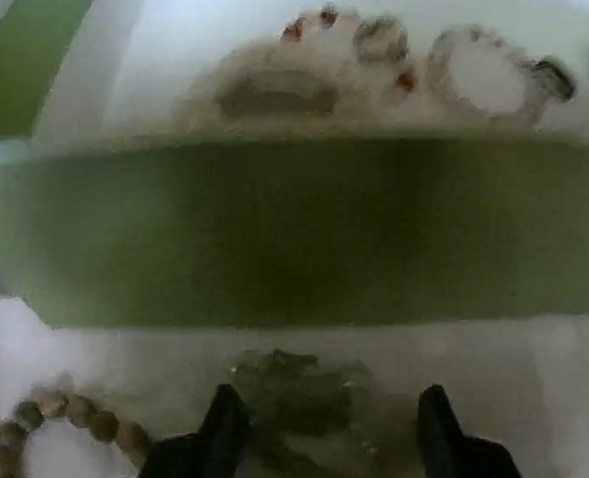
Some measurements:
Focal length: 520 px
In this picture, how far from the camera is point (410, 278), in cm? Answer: 11.4 centimeters
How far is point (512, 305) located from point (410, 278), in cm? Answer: 3.5 centimeters
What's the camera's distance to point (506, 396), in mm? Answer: 123 millimeters
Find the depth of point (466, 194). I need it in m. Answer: 0.088 meters
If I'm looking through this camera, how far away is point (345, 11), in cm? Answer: 21.4 centimeters
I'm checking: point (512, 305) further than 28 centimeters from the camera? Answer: No
